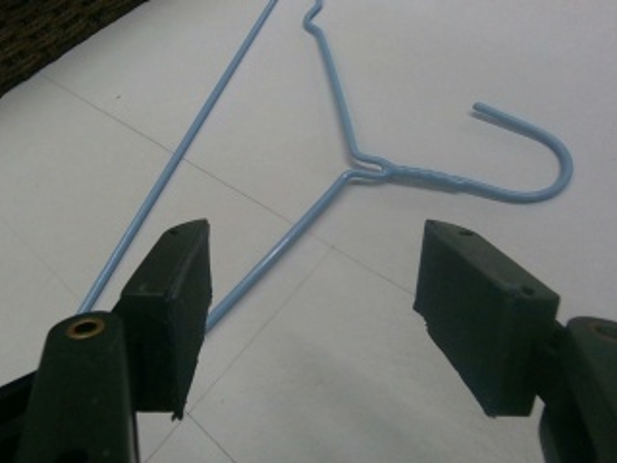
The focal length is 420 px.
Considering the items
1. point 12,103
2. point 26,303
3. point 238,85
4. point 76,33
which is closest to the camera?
point 26,303

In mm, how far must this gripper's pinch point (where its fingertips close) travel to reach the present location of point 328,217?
91

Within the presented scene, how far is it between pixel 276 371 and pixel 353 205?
8.6cm

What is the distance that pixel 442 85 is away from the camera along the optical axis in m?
0.247

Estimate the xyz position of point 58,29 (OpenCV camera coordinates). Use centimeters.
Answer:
(-19.4, -15.7, 31.0)

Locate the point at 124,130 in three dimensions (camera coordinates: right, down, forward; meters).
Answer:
(-0.118, -0.065, 0.259)

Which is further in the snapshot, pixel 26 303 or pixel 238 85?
pixel 238 85

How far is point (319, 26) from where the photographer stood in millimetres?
300

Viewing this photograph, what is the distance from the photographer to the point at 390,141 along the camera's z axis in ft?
0.742

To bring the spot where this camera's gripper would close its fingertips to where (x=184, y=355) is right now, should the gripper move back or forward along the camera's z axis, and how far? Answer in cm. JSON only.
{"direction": "back", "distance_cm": 3.9}

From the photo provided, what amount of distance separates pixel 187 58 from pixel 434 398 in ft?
0.879

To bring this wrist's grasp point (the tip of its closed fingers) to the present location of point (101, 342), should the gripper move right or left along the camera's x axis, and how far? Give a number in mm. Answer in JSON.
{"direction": "left", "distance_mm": 31}

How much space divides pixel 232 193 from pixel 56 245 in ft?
0.318

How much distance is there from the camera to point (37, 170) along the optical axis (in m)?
0.247

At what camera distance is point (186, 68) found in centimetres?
28.9

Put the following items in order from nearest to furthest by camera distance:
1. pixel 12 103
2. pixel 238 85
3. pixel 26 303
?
pixel 26 303, pixel 238 85, pixel 12 103

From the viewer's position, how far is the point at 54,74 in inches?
12.05

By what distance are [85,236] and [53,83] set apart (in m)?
0.160

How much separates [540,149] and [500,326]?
0.168 meters

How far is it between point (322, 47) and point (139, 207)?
162 mm

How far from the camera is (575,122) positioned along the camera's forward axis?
0.719 ft

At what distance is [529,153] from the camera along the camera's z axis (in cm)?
21.1

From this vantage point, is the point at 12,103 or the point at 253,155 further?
the point at 12,103

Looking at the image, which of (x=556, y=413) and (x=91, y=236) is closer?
(x=556, y=413)

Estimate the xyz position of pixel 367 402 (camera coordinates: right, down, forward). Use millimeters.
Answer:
(21, 62, 153)

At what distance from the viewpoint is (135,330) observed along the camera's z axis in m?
0.068

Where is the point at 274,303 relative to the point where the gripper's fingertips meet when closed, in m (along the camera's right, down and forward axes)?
(-0.015, 0.025, 0.067)
